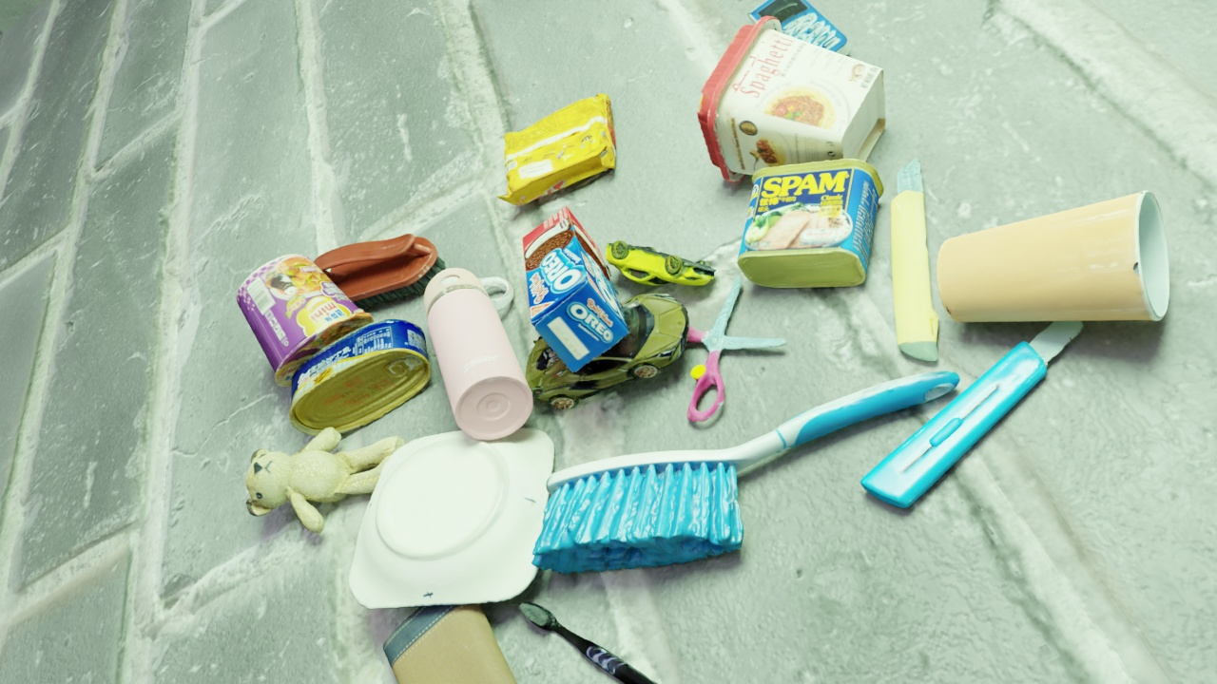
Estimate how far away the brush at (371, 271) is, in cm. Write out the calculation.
Edge pixels: (330, 278), (435, 246)
Real size parallel to the image plane: about 11.6 cm
Size in the image = sqrt((435 - 330)^2 + (278 - 246)^2) = 110 px
Focal length: about 870 px
Distance = focal length * real size / size in the image = 870 * 11.6 / 110 = 91.7 cm
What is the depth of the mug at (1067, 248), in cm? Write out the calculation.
Edge pixels: (936, 259), (1167, 256)
Real size parallel to the image plane: about 14.9 cm
Size in the image = sqrt((1167 - 936)^2 + (259 - 256)^2) = 231 px
Distance = focal length * real size / size in the image = 870 * 14.9 / 231 = 56.1 cm
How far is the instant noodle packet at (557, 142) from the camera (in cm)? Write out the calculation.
Edge pixels: (499, 196), (615, 150)
Real size parallel to the image plane: about 12.9 cm
Size in the image = sqrt((615 - 499)^2 + (196 - 150)^2) = 125 px
Distance = focal length * real size / size in the image = 870 * 12.9 / 125 = 89.8 cm
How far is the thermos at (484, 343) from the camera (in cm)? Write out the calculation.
Edge pixels: (446, 268), (503, 438)
Real size parallel to the image plane: about 16.0 cm
Size in the image = sqrt((503 - 446)^2 + (438 - 268)^2) = 179 px
Distance = focal length * real size / size in the image = 870 * 16.0 / 179 = 77.8 cm
